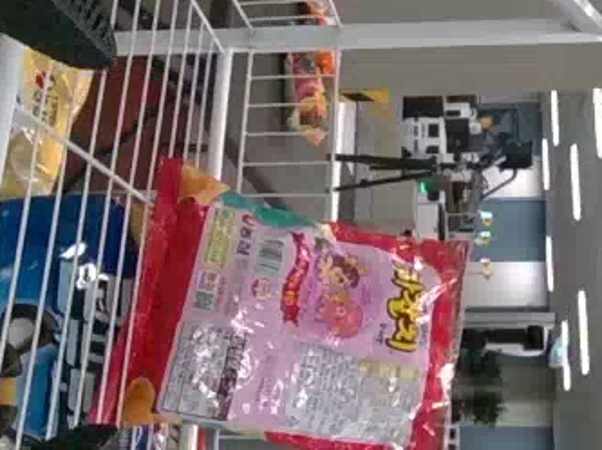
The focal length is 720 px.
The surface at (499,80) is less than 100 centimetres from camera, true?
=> No
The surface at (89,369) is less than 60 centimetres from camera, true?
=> Yes
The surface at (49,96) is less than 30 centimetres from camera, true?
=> No
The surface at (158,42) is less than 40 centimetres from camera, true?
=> No
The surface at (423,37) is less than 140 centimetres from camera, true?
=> Yes
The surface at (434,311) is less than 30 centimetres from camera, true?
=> No
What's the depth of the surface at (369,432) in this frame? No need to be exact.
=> About 47 centimetres
